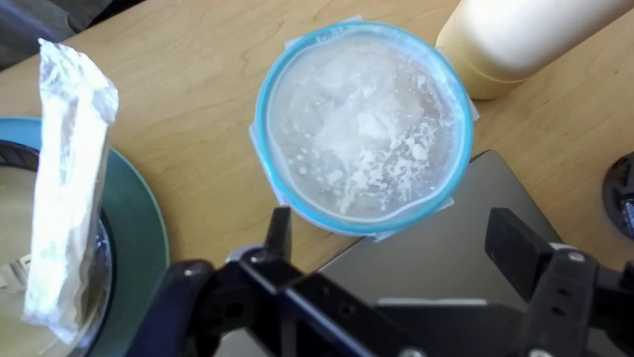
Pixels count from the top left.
How far away from the viewer does the point at [98, 80] sit?
Roughly 8.9 in
depth of the point at [139, 110] relative to the point at [101, 124], how much more
Roughly 4.3 in
How far off is the point at [95, 315] from the point at [98, 80]?
Roughly 7.0 in
How far apart, point to point, are the point at [101, 124] and the point at [350, 118]?
Roughly 6.5 in
Which one is closer to the lens, the point at [431, 168] or the point at [142, 61], in this image?
The point at [431, 168]
